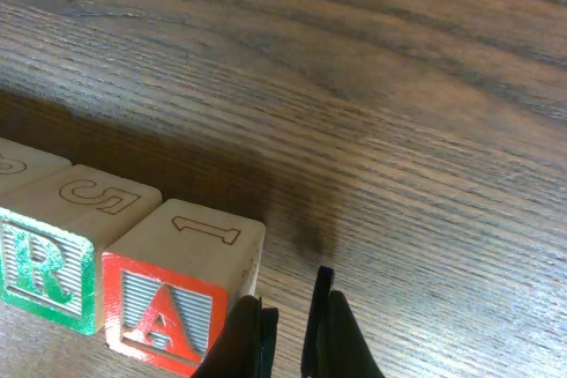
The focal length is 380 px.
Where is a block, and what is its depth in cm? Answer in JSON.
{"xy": [57, 221], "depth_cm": 8.6}
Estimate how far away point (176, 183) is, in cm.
10.7
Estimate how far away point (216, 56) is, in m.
0.09
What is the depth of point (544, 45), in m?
0.07
